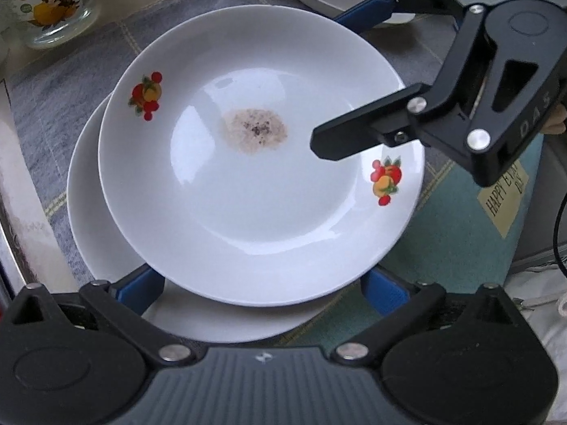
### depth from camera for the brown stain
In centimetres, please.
17.5

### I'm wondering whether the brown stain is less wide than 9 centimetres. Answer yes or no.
yes

